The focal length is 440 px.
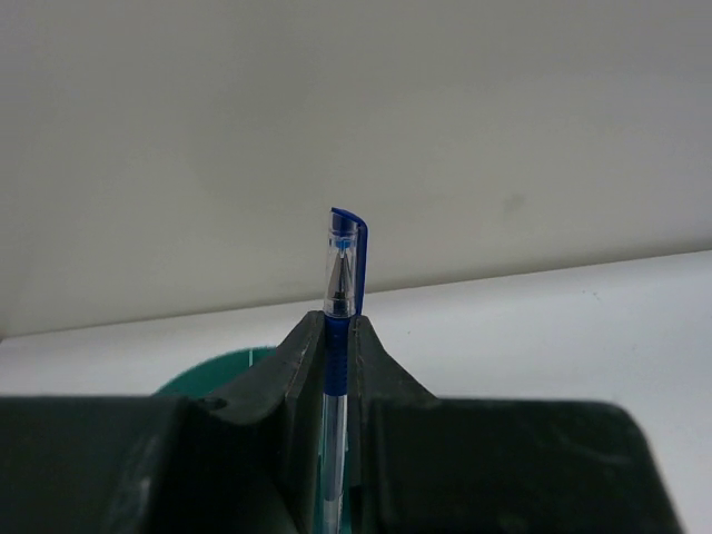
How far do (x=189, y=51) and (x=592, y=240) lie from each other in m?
0.405

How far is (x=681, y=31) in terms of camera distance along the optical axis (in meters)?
0.323

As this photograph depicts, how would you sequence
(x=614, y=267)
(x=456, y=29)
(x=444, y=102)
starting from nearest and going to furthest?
(x=456, y=29)
(x=444, y=102)
(x=614, y=267)

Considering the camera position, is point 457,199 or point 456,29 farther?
point 457,199

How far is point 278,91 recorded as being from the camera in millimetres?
304

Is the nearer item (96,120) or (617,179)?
(96,120)

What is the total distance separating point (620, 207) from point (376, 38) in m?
0.295

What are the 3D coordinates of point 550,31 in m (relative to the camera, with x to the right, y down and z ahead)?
(0.142, -0.173, 0.307)

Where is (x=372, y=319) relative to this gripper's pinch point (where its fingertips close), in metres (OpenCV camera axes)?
(0.025, 0.026, 0.261)

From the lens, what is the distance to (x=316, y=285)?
423mm

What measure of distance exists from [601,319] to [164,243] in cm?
39.7

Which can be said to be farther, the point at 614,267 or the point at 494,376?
the point at 614,267

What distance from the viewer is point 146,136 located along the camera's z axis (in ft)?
1.013

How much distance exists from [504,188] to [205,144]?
0.254 metres

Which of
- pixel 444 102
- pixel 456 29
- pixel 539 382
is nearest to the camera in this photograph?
pixel 456 29

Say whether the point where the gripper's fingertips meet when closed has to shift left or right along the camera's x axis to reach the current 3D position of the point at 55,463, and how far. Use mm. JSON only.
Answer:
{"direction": "left", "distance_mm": 16}

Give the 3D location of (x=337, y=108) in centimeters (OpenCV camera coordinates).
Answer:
(-1.0, -12.1, 31.8)

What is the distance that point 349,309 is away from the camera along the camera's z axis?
13.4cm

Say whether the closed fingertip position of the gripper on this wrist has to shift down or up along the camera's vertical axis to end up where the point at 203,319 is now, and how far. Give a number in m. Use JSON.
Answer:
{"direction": "down", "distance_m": 0.027}

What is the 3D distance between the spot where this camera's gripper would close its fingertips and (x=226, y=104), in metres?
0.222

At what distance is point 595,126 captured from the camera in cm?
36.2

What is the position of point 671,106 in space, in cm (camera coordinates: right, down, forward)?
(26.9, -14.1, 36.1)

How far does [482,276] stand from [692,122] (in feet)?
0.734

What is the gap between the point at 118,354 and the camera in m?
0.390

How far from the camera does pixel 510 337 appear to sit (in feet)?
1.274

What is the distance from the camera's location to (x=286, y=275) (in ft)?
1.345

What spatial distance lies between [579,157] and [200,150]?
31.7cm
